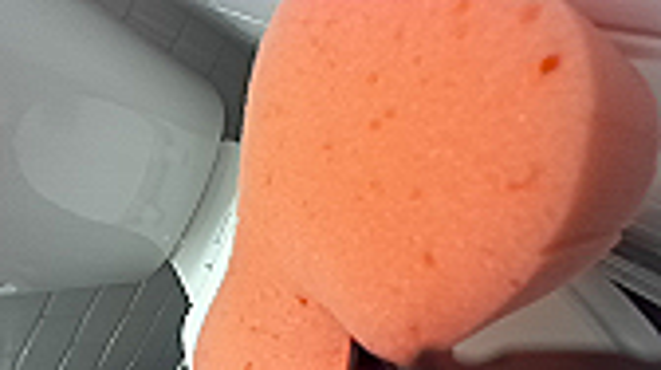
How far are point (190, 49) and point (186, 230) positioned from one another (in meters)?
0.294

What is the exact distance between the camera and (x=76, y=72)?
35.3 cm

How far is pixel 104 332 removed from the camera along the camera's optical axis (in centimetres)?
74.1

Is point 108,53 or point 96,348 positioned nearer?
point 108,53

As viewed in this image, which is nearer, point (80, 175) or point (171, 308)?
point (80, 175)

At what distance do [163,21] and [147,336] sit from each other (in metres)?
0.712

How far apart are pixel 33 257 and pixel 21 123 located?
0.162 meters

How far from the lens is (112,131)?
392mm

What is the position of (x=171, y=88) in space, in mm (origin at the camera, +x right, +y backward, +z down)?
(-194, -444, -129)

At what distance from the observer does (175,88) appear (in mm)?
449

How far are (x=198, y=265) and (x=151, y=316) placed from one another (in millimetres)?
421

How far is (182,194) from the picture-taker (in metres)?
0.486

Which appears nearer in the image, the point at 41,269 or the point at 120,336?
the point at 41,269

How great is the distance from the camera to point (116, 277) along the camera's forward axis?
0.494 meters

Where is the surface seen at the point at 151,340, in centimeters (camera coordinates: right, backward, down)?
(-42.0, -84.7, 37.8)

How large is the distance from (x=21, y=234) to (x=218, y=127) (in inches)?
10.18

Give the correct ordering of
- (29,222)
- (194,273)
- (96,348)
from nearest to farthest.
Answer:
(29,222), (194,273), (96,348)

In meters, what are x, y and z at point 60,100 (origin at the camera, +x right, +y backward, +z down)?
(-0.264, -0.347, -0.089)

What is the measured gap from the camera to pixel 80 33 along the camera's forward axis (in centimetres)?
35.7

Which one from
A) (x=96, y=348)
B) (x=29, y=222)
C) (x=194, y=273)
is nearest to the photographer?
(x=29, y=222)

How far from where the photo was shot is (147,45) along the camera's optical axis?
17.30 inches

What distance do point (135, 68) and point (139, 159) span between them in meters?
0.108

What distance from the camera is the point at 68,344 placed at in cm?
69.7
